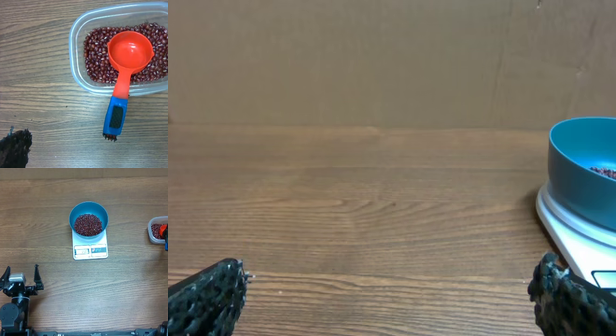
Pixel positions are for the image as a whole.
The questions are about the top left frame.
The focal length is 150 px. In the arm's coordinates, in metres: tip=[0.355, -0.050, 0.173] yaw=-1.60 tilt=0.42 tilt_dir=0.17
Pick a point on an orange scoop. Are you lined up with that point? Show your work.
Orange scoop: at (129, 50)
Spot straight below the gripper: (112, 111)
Gap right in the image ≈ 0.024 m
Gap up in the image ≈ 0.084 m
Image right, in the arm's axes = (cos(yaw), sin(yaw)) = (cos(-1.60), sin(-1.60)) = (-0.029, -1.000)
Image up, in the arm's axes = (-sin(yaw), cos(yaw)) = (1.000, -0.029)
Move = gap right × image right + gap up × image up = 0.024 × (-0.029, -1.000) + 0.084 × (1.000, -0.029) = (0.083, -0.026) m
New position = tip + move = (0.355, -0.050) + (0.083, -0.026) = (0.438, -0.076) m
Length of the move = √(0.083² + (-0.026)²) = 0.087 m
Lined up (within 0.02 m)? 0.087 ≥ 0.02, so no
